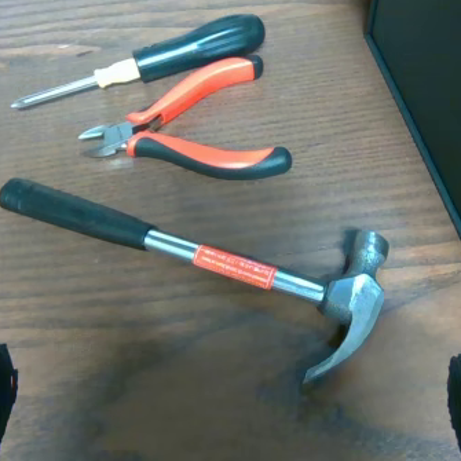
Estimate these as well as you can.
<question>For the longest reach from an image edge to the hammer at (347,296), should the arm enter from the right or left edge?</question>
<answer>left</answer>
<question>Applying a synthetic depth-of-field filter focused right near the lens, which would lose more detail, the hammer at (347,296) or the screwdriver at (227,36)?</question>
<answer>the screwdriver</answer>
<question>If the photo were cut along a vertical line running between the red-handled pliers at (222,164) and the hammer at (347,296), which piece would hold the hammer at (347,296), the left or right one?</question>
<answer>right</answer>
